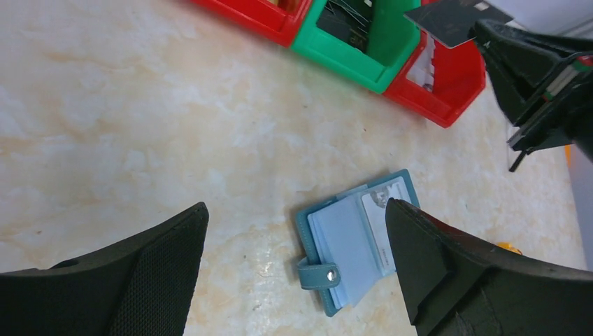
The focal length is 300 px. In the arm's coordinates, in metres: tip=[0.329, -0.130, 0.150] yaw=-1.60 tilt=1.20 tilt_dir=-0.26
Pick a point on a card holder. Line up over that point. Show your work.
Card holder: pixel (319, 276)
Going straight down, the gripper lands at: (225, 225)
Error right in the image ~ 0.081 m
Error up in the image ~ -0.044 m
Image right, in the arm's axes = (cos(yaw), sin(yaw)) = (cos(-1.60), sin(-1.60)) = (-0.029, -1.000)
Image up, in the arm's axes = (-sin(yaw), cos(yaw)) = (1.000, -0.029)
Move = error right * image right + error up * image up = 0.081 * (-0.029, -1.000) + (-0.044) * (1.000, -0.029) = (-0.046, -0.080) m
Target = tip + move = (0.329, -0.130) + (-0.046, -0.080) = (0.283, -0.210) m
Length of the move = sqrt((-0.046)**2 + (-0.080)**2) = 0.092 m
Lined up before the move (within 0.02 m)? 0.092 >= 0.02, so no
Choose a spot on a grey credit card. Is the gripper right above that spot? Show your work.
Grey credit card: pixel (445, 17)
Going straight down, the gripper lands at: (225, 225)
Error right in the image ~ 0.128 m
Error up in the image ~ 0.160 m
Image right, in the arm's axes = (cos(yaw), sin(yaw)) = (cos(-1.60), sin(-1.60)) = (-0.029, -1.000)
Image up, in the arm's axes = (-sin(yaw), cos(yaw)) = (1.000, -0.029)
Move = error right * image right + error up * image up = 0.128 * (-0.029, -1.000) + 0.160 * (1.000, -0.029) = (0.156, -0.133) m
Target = tip + move = (0.329, -0.130) + (0.156, -0.133) = (0.485, -0.263) m
Length of the move = sqrt(0.156**2 + (-0.133)**2) = 0.205 m
Lined up (within 0.02 m)? 0.205 >= 0.02, so no
